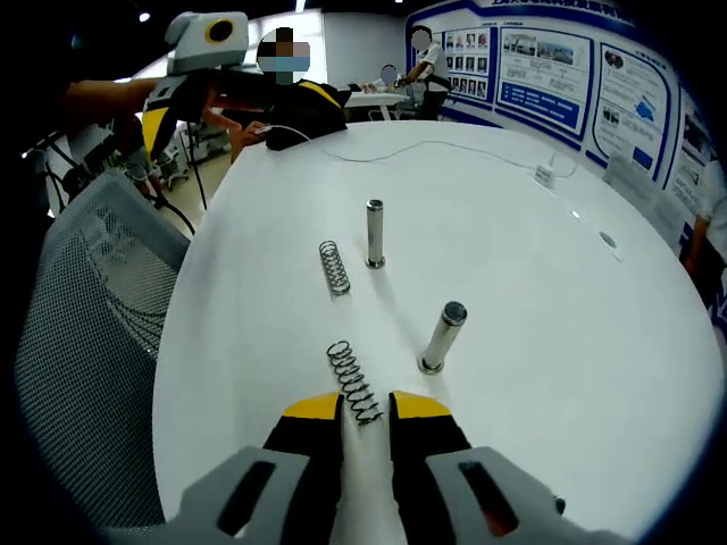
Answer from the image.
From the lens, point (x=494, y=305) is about 16.8 centimetres away.
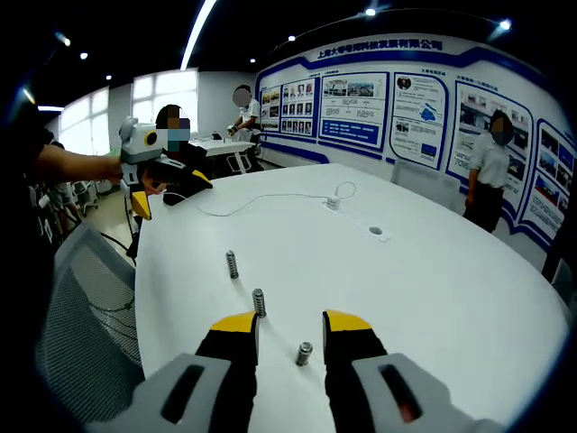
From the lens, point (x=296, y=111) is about 307.2 centimetres away.
